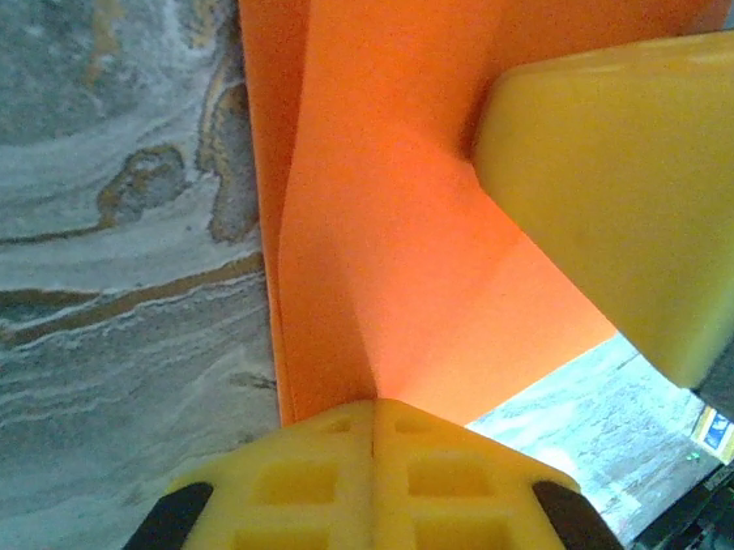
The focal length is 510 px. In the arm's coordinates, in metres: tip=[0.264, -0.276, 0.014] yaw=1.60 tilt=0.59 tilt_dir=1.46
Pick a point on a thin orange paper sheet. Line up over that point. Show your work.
Thin orange paper sheet: at (412, 295)
Going straight down, the gripper lands at: (364, 424)
Offset right in the image ≈ 0.008 m
Offset up in the image ≈ 0.028 m
Image right, in the arm's axes = (cos(yaw), sin(yaw)) = (cos(1.60), sin(1.60)) = (-0.029, 1.000)
Image up, in the arm's axes = (-sin(yaw), cos(yaw)) = (-1.000, -0.029)
Move = offset right × image right + offset up × image up = 0.008 × (-0.029, 1.000) + 0.028 × (-1.000, -0.029) = (-0.028, 0.007) m
New position = tip + move = (0.264, -0.276) + (-0.028, 0.007) = (0.236, -0.269) m
Distance to move = √((-0.028)² + 0.007²) = 0.029 m
Lined up before the move (within 0.02 m)? 0.029 ≥ 0.02, so no
